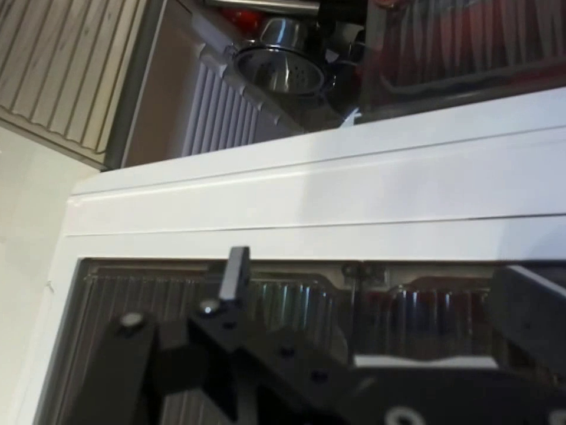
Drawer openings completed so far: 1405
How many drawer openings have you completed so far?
1405 drawer openings
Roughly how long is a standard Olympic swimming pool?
A standard Olympic swimming pool is 50 metres long.
At what distance from the camera does the spot at pixel column 81, row 366 appear? Give it in inches. No need to be exact. Tell me briefly.
I'd say 10 inches.
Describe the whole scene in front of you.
I'm looking at a white frame with dark, see-through ribbed panels, and part of my black gripper shows in the foreground. Beyond the frame there's a ribbed area holding a shiny metal container among other items, with a pale ribbed surface off to one side.
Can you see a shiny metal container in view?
Yes, I can.
Estimate the camera's range to the spot at pixel column 97, row 248. Give it in inches. No need to be exact. Tell me briefly.
11 inches or so.
Tell me how far into the scene the metal pot at column 279, row 64 sits, measured from the camera. Give it in inches. No need to be exact. Tell me briefly.
Maybe 18 inches.
distance camera the spot at pixel column 210, row 171
Give it in inches. No need to be exact. Tell me briefly.
About 10 inches from the camera.
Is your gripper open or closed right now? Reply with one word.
Open
